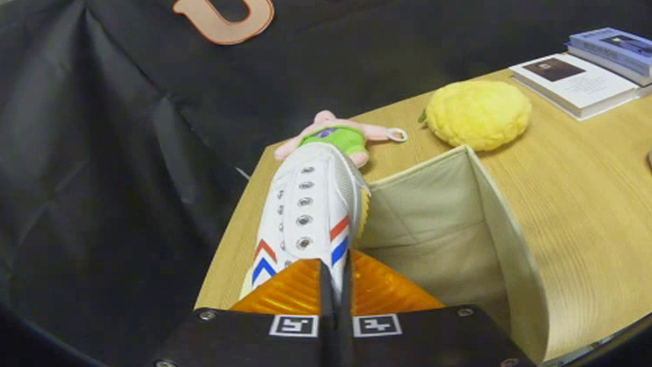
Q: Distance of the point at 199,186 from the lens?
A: ~823 mm
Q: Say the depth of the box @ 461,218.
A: ~243 mm
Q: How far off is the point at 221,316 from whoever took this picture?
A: ~74 mm
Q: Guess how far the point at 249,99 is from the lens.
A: ~720 mm
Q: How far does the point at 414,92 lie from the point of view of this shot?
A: ~646 mm
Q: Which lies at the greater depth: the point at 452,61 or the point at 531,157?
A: The point at 452,61
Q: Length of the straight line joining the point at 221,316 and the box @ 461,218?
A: ~242 mm
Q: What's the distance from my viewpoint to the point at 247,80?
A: ~680 mm
